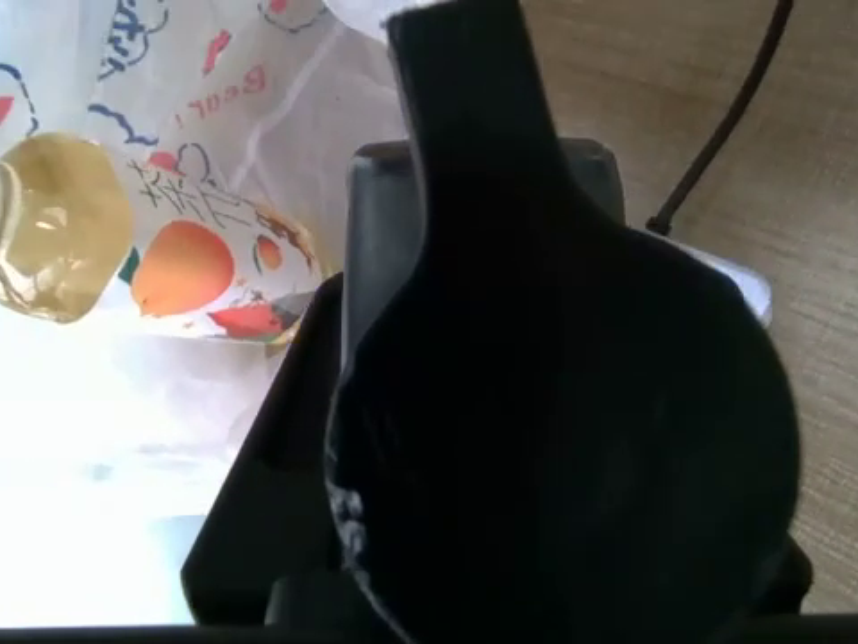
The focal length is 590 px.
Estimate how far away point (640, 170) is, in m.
0.239
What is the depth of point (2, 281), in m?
0.183
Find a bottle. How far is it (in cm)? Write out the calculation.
Pixel: (111, 244)
Opposite edges: (61, 323), (119, 157)
Apparent span = sqrt((119 - 61)^2 + (323 - 157)^2) = 176 px
Physical span: about 6.1 cm
Distance from the camera = focal length * physical span / apparent span = 590 * 6.1 / 176 = 20.4 cm
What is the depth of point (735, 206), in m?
0.218
